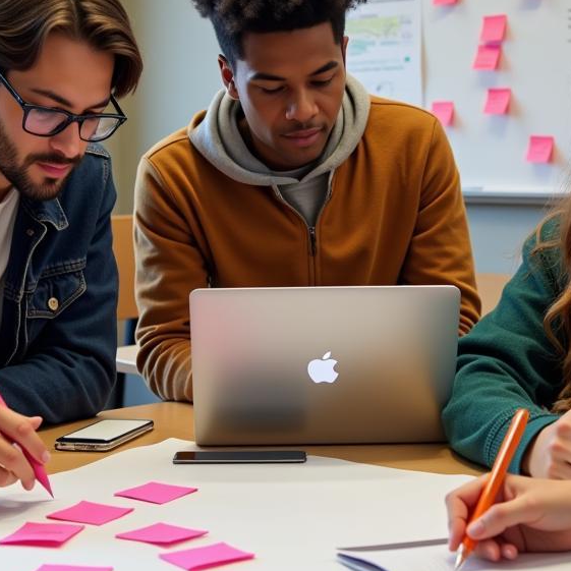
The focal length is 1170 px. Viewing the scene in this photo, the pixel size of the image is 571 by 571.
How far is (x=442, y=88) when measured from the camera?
3489mm

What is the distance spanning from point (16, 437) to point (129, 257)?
5.54 feet

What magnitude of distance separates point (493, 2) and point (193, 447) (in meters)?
2.21

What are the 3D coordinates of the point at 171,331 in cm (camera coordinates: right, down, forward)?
(-19, 8, 197)

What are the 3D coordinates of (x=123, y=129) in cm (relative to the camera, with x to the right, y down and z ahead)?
(-60, -58, 436)

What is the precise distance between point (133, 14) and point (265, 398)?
119 inches

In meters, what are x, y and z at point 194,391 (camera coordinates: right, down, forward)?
(-0.11, 0.13, 1.48)

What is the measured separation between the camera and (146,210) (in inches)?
80.1

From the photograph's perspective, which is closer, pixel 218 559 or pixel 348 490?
pixel 218 559

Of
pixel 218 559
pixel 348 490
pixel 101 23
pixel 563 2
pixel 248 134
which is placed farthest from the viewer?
pixel 563 2

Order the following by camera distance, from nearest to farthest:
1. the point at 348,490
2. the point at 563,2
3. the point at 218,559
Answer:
the point at 218,559, the point at 348,490, the point at 563,2

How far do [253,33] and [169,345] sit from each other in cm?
52

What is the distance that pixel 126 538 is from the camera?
3.76ft

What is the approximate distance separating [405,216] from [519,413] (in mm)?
928

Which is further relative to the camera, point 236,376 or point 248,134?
point 248,134

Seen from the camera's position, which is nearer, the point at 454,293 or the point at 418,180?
the point at 454,293

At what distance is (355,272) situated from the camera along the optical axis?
2087 mm

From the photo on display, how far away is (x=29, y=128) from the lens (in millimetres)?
1618

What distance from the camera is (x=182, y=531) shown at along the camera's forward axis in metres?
1.15

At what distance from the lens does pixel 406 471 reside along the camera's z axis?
139cm

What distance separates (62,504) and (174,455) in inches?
9.1

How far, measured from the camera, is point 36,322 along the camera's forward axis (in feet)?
5.66

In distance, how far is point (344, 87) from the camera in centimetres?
205
